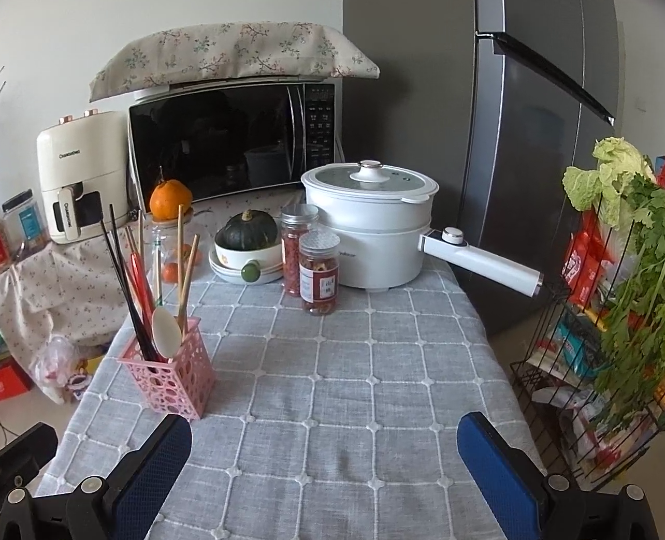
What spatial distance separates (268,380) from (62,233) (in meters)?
0.62

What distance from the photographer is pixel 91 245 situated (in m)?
0.58

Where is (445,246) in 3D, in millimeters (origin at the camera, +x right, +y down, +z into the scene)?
(178, -41, 487)

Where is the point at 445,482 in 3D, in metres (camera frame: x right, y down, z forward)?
(0.116, 0.206, 0.252)

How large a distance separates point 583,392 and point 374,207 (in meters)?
0.42

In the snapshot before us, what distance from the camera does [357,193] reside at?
45.0 centimetres

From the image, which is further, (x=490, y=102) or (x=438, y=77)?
(x=438, y=77)

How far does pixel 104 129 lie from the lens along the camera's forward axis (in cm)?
52.5

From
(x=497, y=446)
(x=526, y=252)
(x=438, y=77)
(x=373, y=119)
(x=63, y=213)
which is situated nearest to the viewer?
(x=497, y=446)

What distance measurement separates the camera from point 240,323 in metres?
0.47

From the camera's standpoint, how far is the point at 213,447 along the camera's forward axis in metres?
0.29

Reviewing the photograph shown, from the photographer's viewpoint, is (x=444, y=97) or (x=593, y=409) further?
(x=444, y=97)

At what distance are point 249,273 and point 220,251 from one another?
3.71 inches

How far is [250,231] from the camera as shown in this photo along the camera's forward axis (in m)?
0.54

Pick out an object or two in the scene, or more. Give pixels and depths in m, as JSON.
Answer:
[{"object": "squash", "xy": [246, 242], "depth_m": 0.539}, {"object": "fridge", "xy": [542, 115], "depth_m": 0.549}, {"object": "white spoon", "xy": [167, 331], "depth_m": 0.248}, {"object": "long handle", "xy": [480, 261], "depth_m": 0.457}, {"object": "white electric pot", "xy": [371, 219], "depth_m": 0.467}]

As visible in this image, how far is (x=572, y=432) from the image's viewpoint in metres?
0.35

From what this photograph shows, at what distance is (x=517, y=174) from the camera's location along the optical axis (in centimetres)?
59.0

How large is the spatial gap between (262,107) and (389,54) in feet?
1.26
